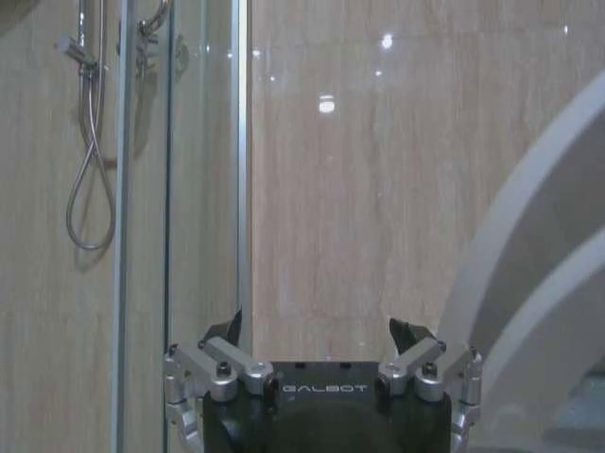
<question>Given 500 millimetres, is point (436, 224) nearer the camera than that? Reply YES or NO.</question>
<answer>NO</answer>
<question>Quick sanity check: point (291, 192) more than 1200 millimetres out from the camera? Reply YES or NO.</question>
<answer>NO</answer>
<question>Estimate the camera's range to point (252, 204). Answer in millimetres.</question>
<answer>Its depth is about 862 millimetres.</answer>
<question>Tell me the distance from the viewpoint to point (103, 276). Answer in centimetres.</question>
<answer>The camera is 86.0 centimetres from point (103, 276).</answer>
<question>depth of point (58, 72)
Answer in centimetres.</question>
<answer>Roughly 93.9 centimetres from the viewpoint.</answer>
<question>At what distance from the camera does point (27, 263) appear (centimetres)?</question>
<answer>Somewhere near 88.9 centimetres.</answer>
